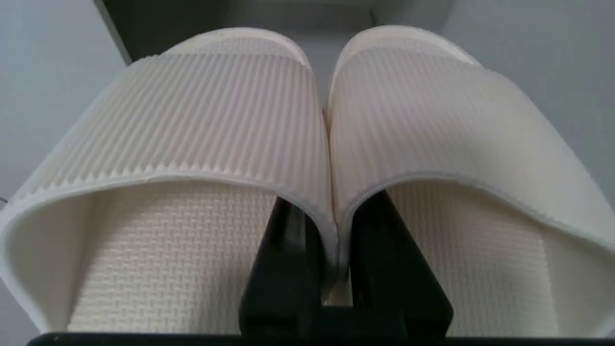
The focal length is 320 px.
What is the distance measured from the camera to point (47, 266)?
10.6 cm

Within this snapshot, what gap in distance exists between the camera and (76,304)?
0.110 metres

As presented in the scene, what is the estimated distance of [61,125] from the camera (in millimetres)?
318

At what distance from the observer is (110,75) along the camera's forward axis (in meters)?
0.271

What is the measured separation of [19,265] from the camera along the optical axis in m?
0.094

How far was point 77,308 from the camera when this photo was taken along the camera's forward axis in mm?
108

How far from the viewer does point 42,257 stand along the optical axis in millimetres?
103
